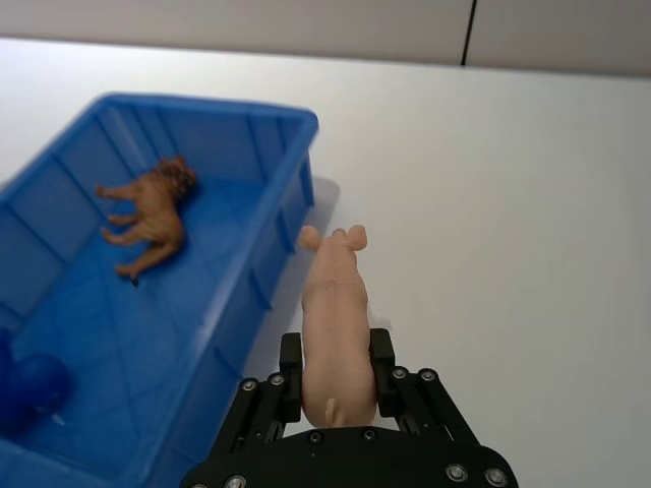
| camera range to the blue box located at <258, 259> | 226 mm |
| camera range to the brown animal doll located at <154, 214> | 283 mm |
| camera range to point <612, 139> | 328 mm |
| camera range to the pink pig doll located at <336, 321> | 159 mm |
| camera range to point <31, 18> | 511 mm |
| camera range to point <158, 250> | 277 mm |
